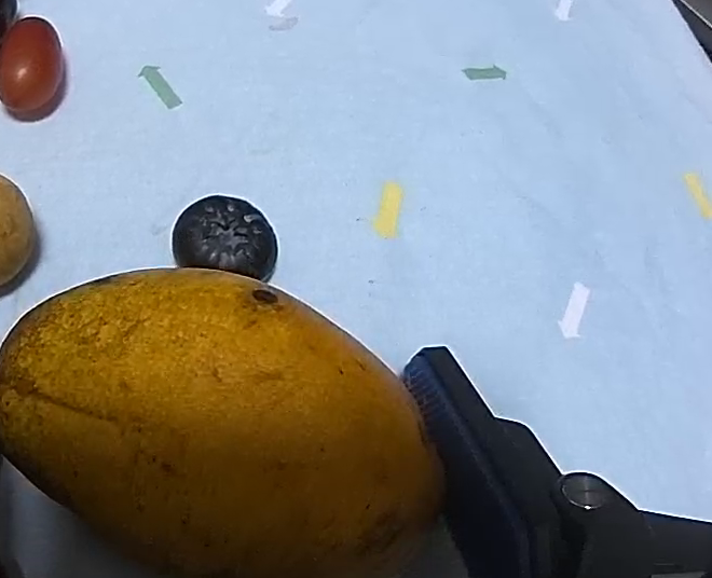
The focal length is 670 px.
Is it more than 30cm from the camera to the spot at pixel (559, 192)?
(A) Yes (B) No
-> B
